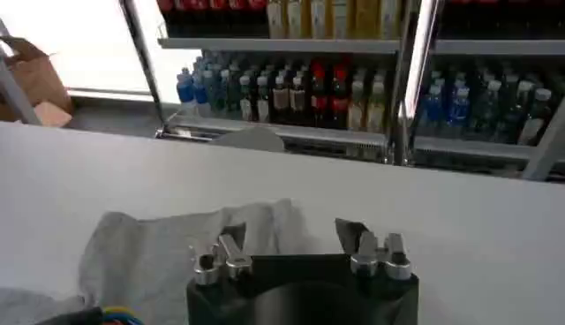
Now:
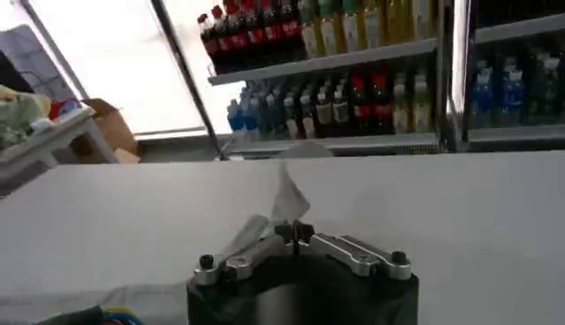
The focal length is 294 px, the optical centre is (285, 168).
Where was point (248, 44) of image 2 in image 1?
[207, 8]
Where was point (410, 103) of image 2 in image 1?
[365, 102]
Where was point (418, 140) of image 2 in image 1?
[368, 140]
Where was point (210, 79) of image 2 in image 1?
[160, 41]
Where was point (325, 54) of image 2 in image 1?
[288, 36]
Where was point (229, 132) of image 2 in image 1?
[177, 102]
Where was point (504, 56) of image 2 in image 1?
[456, 70]
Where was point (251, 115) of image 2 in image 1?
[203, 88]
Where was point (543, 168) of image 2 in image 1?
[485, 193]
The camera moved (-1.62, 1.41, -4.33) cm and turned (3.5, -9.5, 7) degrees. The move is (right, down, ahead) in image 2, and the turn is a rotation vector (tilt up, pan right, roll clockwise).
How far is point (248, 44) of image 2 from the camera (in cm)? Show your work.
Match in image 1: (207, 8)
Lens distortion: small
With the camera's turn undone = (207, 8) rotated by (-3.5, 9.5, -7) degrees = (242, 42)
Parallax in x = 242 - 248 = -6 px, too small to triangulate
Depth by eye ≈ 113.5 cm
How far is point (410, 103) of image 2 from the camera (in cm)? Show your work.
Match in image 1: (365, 102)
Lens distortion: small
With the camera's turn undone = (365, 102) rotated by (-3.5, 9.5, -7) degrees = (411, 105)
Parallax in y = 105 - 103 = 2 px, too small to triangulate
Depth by eye ≈ 105.1 cm
